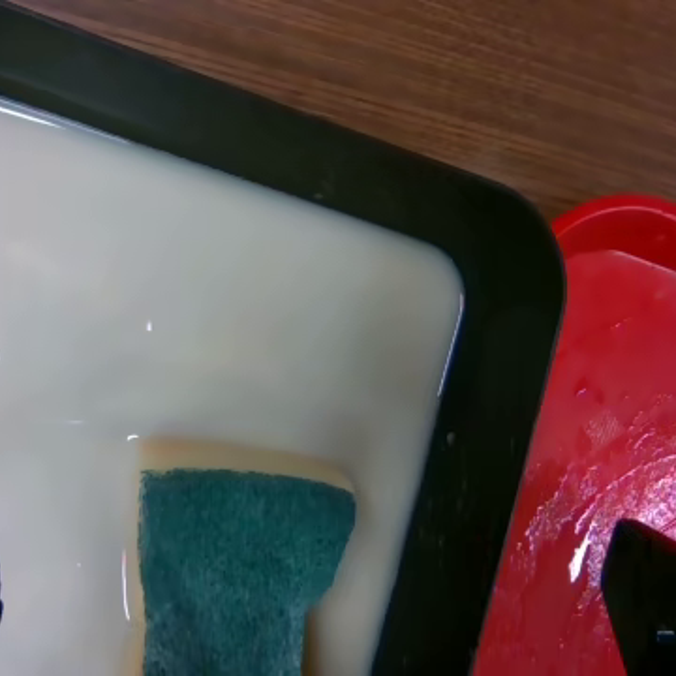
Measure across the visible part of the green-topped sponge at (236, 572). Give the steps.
True size ≈ 4.6 cm
Edges: (141, 572), (335, 572)
Size in pixels = 335 - 141 = 194 px
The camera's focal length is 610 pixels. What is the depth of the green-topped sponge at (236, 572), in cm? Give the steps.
Depth = focal length · true size / size in pixels = 610 · 4.6 / 194 = 14.5 cm
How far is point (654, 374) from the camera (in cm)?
20.1
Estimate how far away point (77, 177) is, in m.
0.17
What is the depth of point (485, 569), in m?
0.15
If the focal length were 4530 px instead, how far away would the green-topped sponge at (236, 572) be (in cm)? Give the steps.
Depth = focal length · true size / size in pixels = 4530 · 4.6 / 194 = 107.4 cm
